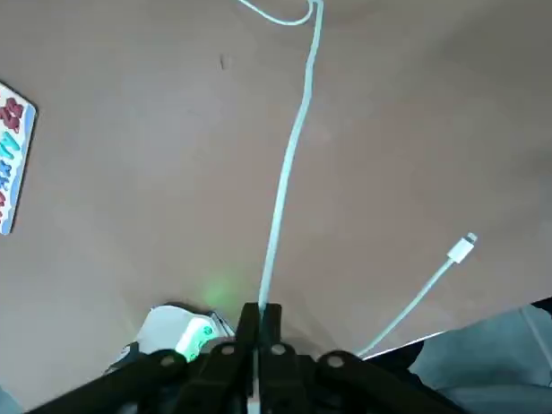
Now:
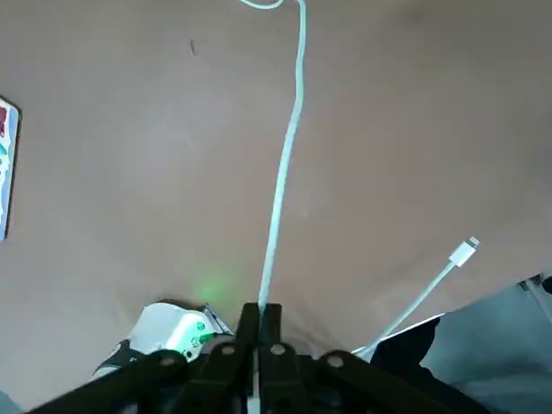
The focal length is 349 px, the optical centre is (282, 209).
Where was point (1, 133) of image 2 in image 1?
[15, 129]
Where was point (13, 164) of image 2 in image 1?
[26, 160]
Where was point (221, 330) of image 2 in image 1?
[227, 334]
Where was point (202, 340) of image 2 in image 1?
[207, 343]
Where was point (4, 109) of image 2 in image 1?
[21, 106]
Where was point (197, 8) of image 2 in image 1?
[230, 24]
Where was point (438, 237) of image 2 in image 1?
[448, 260]
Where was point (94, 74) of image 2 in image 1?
[118, 79]
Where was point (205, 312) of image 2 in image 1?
[212, 316]
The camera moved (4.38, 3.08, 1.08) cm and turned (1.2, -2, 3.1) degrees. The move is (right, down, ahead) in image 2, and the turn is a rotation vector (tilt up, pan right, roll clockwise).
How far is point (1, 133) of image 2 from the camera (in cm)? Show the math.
Same point in image 1: (15, 129)
Lens distortion: small
With the camera's turn undone = (15, 129) rotated by (-1.2, 2, -3.1) degrees = (31, 152)
Disparity in x = 31 − 1 = 30 px
Pixels from centre = 31 − 282 = -251 px
Depth = (focal length × move right − pixels from centre × move ahead) / disparity = (349 × 4.38 − (-251) × 1.08) / 30 = (1528.62 − (-271.08)) / 30 = 1799.7 / 30 = 60.0 cm
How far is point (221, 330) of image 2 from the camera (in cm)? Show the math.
Same point in image 1: (227, 334)
Lens distortion: small
With the camera's turn undone = (227, 334) rotated by (-1.2, 2, -3.1) degrees = (246, 344)
Disparity in x = 246 − 221 = 25 px
Pixels from centre = 246 − 282 = -36 px
Depth = (focal length × move right − pixels from centre × move ahead) / disparity = (349 × 4.38 − (-36) × 1.08) / 25 = (1528.62 − (-38.88)) / 25 = 1567.5 / 25 = 62.7 cm
